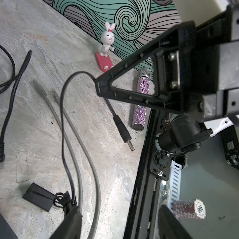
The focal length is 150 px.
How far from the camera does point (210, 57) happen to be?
99mm

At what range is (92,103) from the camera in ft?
1.38

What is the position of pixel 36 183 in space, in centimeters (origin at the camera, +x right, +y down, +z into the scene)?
(-15.8, 11.3, 27.6)

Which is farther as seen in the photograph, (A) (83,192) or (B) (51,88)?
(B) (51,88)

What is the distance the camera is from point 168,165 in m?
0.43

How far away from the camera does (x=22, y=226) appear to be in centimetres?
24.1

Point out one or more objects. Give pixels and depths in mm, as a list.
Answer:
- thin lead (80,72): 449 mm

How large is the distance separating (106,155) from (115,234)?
6.22 inches

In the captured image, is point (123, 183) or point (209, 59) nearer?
point (209, 59)

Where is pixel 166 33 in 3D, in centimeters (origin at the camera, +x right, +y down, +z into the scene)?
(3.5, -6.0, 11.3)

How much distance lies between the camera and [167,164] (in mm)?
430

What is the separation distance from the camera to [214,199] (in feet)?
1.56

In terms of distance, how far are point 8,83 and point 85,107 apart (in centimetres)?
17.4

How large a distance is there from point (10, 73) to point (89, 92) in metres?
0.19

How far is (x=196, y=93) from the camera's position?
0.11m

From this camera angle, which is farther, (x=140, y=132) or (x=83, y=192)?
(x=140, y=132)

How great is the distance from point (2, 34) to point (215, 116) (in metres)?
0.50

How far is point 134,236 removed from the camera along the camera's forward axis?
31.4 centimetres
